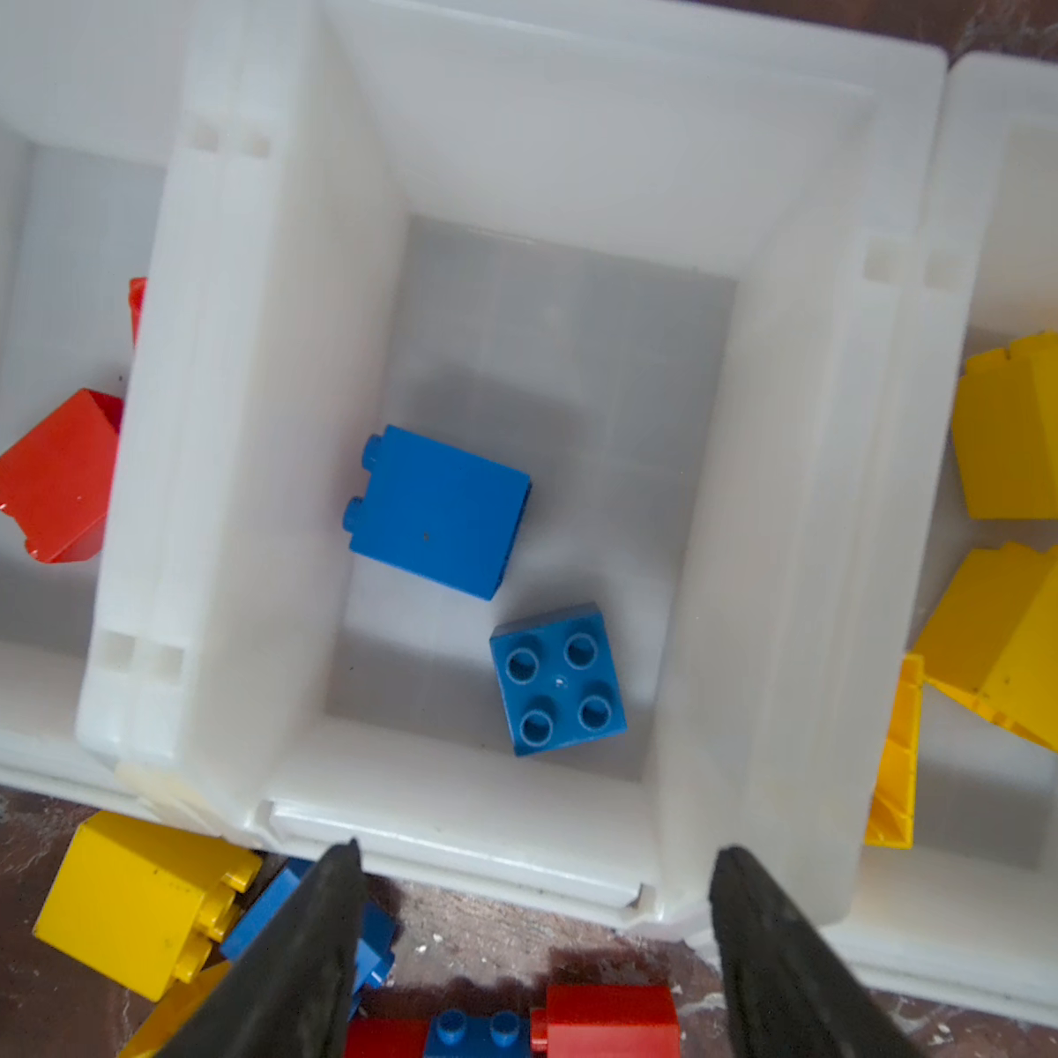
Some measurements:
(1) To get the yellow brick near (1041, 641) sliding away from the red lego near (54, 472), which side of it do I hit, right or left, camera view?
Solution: left
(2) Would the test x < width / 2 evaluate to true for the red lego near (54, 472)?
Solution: yes
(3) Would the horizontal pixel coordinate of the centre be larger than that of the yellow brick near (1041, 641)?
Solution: no
